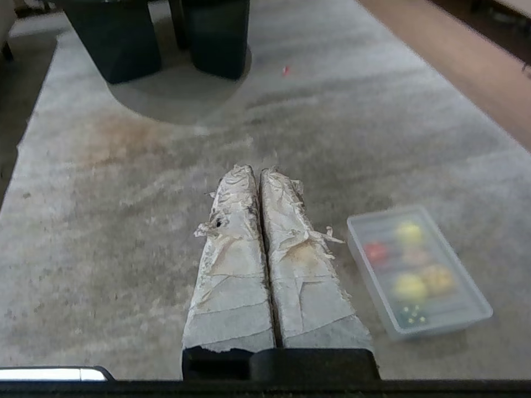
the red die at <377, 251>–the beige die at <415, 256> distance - 7.7 centimeters
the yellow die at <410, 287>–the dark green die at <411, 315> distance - 6.0 centimeters
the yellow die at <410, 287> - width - 6.3 centimeters
